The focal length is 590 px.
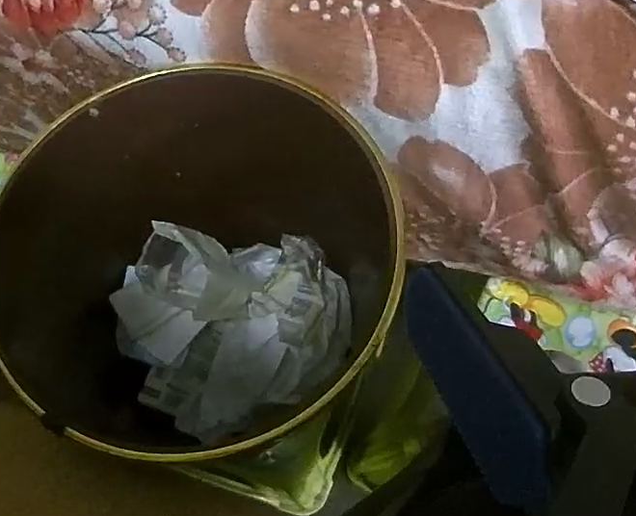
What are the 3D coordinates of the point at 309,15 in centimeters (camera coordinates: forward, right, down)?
(31.9, -0.1, -13.7)

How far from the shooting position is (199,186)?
45.4 centimetres

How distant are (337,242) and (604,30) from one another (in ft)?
0.765

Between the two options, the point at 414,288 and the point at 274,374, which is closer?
the point at 414,288

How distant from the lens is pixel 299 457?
2.025ft

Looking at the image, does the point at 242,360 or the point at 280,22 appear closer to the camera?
the point at 280,22

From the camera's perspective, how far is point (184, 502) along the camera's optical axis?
31.0 cm

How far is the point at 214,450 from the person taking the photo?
266mm

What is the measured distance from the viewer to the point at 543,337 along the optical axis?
21.36 inches

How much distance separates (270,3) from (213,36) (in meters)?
0.043

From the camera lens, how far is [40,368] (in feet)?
1.094

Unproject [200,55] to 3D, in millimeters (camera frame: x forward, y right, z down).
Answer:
(352, -72, -127)

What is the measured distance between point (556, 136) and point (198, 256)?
0.269m

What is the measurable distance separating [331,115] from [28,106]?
1.084 ft

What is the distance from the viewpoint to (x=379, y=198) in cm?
33.2

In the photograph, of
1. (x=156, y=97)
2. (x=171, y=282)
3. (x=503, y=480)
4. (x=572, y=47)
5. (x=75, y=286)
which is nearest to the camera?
(x=503, y=480)

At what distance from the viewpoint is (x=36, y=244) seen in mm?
364

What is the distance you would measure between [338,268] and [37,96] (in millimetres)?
305

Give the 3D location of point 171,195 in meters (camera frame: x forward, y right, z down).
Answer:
(0.455, -0.115, -0.048)

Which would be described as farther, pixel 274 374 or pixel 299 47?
pixel 274 374

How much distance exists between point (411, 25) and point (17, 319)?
0.958 feet

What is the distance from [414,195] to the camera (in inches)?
15.42

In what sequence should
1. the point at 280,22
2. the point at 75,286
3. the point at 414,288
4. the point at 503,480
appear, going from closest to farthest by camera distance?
the point at 503,480
the point at 414,288
the point at 280,22
the point at 75,286
